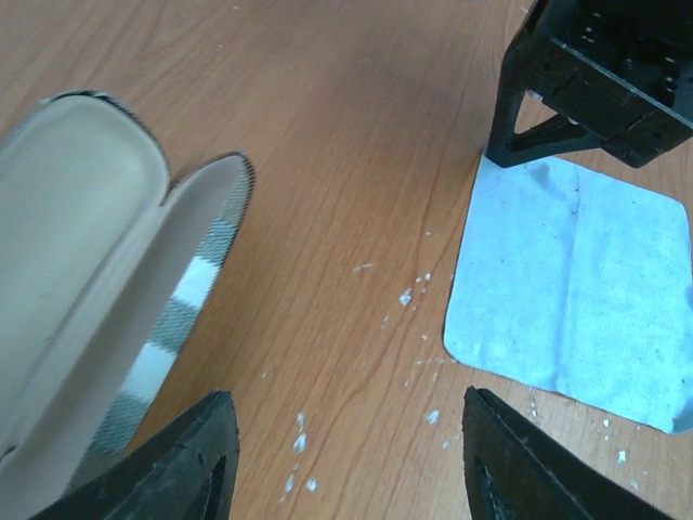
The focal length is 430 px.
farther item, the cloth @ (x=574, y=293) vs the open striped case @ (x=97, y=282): the cloth
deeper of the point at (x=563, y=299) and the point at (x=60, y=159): the point at (x=563, y=299)
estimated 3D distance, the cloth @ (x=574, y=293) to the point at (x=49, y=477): 23.9 cm
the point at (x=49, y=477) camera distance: 13.1 cm
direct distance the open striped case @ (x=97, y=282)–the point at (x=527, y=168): 23.5 cm
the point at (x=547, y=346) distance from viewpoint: 21.0 cm
